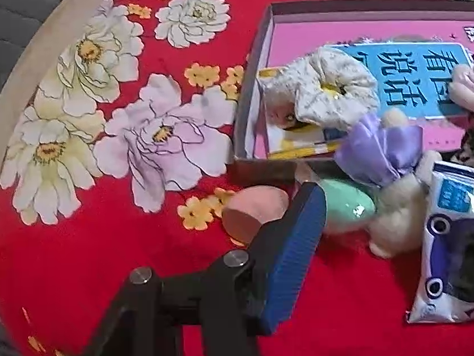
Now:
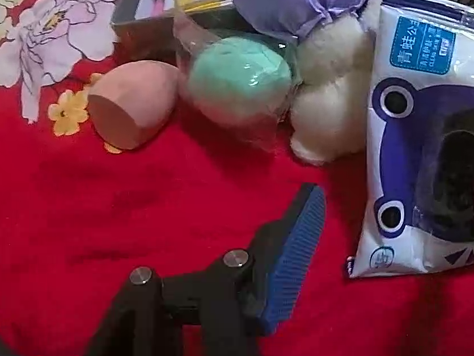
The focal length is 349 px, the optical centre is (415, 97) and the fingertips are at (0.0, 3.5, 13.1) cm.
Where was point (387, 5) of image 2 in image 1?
[436, 171]
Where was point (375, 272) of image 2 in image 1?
[423, 319]
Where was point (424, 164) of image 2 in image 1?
[454, 260]
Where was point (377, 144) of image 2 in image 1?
[429, 248]
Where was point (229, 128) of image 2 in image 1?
[332, 236]
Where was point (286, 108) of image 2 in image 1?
[366, 224]
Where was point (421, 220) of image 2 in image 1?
[452, 290]
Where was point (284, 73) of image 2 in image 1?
[373, 208]
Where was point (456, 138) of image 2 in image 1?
[472, 245]
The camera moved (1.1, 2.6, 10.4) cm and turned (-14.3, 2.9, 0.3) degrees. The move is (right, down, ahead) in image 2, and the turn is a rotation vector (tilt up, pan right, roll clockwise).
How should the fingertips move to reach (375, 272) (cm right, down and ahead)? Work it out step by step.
Match in image 1: (423, 319)
Lens distortion: too large to triangulate
Depth by eye ≈ 12.9 cm
Right of the camera ≈ -1.6 cm
Down from the camera ≈ 7.1 cm
Offset = (right, down, depth) - fingertips = (-1.6, 7.1, 12.9) - (0.0, 3.5, 13.1) = (-1.6, 3.6, -0.2) cm
Is that point where the fingertips would close? no
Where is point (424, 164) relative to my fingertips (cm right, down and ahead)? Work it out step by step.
Match in image 1: (454, 260)
Lens distortion: too large to triangulate
Depth by eye ≈ 12.4 cm
Right of the camera = (x - centre x) * depth / focal length = (424 - 415) * 12.4 / 349 = 0.3 cm
Down from the camera = (y - centre y) * depth / focal length = (164 - 97) * 12.4 / 349 = 2.4 cm
Offset = (right, down, depth) - fingertips = (0.3, 2.4, 12.4) - (0.0, 3.5, 13.1) = (0.3, -1.1, -0.7) cm
Is that point where the fingertips would close? maybe
